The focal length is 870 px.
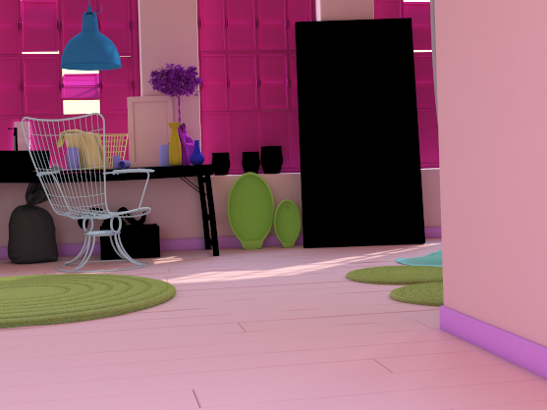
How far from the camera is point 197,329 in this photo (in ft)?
14.2

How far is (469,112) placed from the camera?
372 cm

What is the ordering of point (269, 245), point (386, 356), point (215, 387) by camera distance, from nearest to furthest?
point (215, 387)
point (386, 356)
point (269, 245)

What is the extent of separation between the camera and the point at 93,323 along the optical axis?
4572mm

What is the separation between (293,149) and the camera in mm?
8769

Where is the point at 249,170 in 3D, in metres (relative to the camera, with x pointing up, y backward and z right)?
(0.34, -8.49, -0.23)

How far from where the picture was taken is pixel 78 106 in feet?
40.2

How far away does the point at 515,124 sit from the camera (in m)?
3.32

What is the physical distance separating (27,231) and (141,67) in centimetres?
190

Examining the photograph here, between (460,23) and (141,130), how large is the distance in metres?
4.87

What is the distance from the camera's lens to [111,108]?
27.5ft

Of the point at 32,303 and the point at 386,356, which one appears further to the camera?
the point at 32,303

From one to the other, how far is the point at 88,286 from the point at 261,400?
115 inches

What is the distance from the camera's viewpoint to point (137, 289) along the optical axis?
5.36m

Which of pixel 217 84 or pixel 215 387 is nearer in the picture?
pixel 215 387

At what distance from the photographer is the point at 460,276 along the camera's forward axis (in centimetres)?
391

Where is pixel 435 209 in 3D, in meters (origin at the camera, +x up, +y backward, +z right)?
(-0.04, -8.86, 1.64)

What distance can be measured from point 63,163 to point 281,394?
576cm

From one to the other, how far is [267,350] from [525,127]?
144 cm

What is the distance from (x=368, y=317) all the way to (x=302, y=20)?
4.88m

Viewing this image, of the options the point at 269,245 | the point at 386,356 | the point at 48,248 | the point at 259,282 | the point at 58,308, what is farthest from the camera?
the point at 269,245

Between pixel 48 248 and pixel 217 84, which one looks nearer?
pixel 48 248

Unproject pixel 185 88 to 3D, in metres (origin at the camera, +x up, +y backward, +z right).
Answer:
(1.09, -8.09, -0.83)
